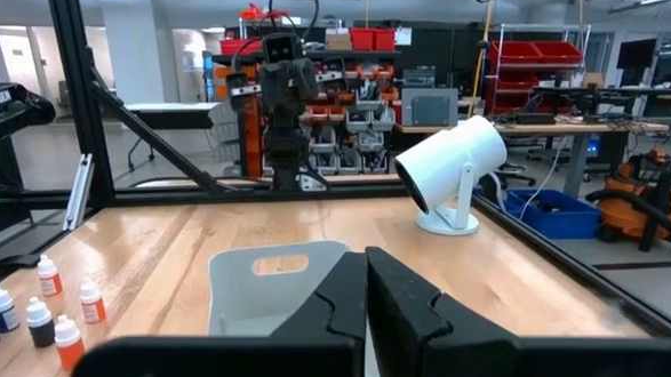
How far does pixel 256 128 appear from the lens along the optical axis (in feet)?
8.33

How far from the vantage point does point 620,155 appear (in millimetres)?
3409

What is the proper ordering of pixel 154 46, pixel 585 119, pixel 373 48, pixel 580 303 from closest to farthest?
pixel 580 303 < pixel 373 48 < pixel 585 119 < pixel 154 46

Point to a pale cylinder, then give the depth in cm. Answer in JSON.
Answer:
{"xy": [453, 167], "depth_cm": 56.2}

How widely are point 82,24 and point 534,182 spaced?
3.50 metres

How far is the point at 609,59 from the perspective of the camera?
474.6 cm

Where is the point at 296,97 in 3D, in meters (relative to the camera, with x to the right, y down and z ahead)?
(-0.059, -0.137, 0.566)

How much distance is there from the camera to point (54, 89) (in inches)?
163.29

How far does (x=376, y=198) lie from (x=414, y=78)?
384.8 cm

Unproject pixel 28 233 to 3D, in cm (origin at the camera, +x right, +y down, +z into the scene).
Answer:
(-223.2, 32.8, 263.1)

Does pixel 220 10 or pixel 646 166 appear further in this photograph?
pixel 220 10

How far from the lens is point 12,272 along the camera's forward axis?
0.48 metres

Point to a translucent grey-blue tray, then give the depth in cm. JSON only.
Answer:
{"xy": [276, 283], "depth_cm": 38.1}

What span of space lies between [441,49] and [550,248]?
4564 mm

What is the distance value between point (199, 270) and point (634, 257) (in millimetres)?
2680

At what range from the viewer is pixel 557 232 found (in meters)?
2.48

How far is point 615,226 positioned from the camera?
8.158 ft

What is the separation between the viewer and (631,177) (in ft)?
7.97

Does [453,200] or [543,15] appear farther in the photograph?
[543,15]
